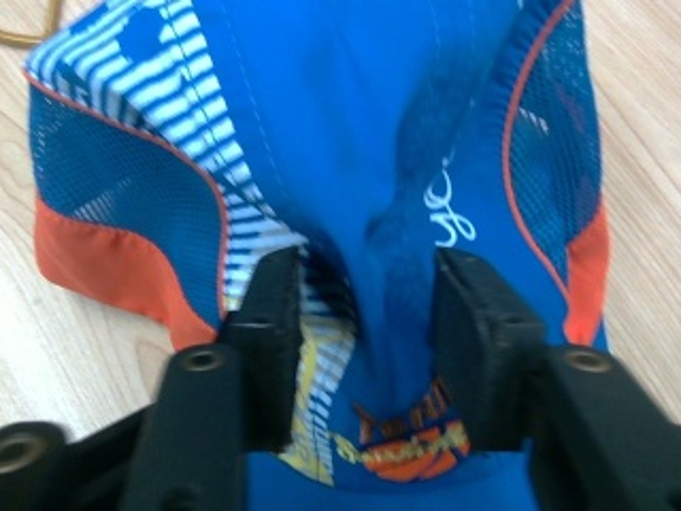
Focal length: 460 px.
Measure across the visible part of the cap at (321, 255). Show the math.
True size: about 19.2 cm
Opposite edges: (37, 255), (607, 255)
Size in pixels = 607 - 37 = 570 px
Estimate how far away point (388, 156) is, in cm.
8.4
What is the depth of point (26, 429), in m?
0.060
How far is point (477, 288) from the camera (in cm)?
7.9
